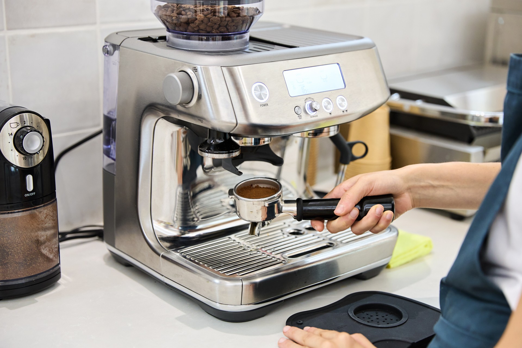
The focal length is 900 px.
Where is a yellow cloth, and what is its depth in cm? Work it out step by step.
Position in the image: (409, 248)
Endpoints: (386, 266), (429, 237)
Size in pixels = √((429 − 386)² + (266 − 237)²) = 52 px
Physical size ≈ 7.6 cm
Distance = focal length × physical size / size in pixels = 900 × 7.6 / 52 = 131.5 cm
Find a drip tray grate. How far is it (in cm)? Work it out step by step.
Position in the image: (264, 249)
Endpoints: (174, 250), (371, 233)
Size in pixels = √((371 − 174)² + (250 − 233)²) = 198 px
Physical size ≈ 26.4 cm
Distance = focal length × physical size / size in pixels = 900 × 26.4 / 198 = 120.0 cm
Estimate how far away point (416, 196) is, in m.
1.201
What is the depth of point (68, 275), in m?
1.241
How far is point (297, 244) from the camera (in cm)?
120.8
